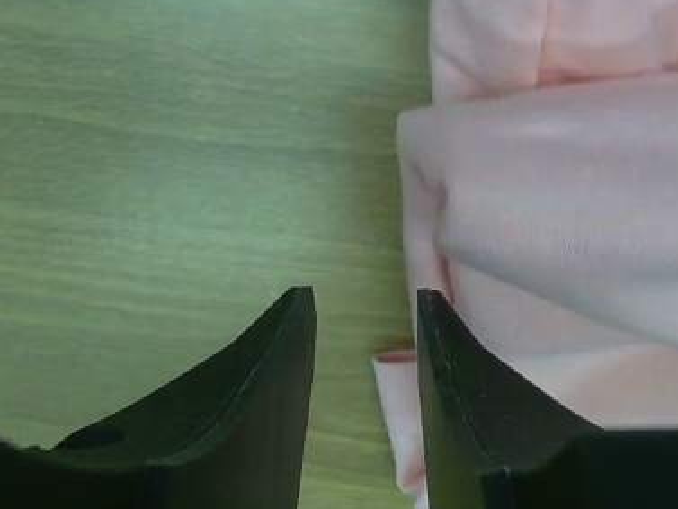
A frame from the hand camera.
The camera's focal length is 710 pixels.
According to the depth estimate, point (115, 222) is two hundred fourteen millimetres from the camera.
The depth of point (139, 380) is two hundred thirty-three millimetres.
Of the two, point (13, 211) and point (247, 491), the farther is point (13, 211).
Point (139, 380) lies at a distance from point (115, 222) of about fifty-four millimetres.
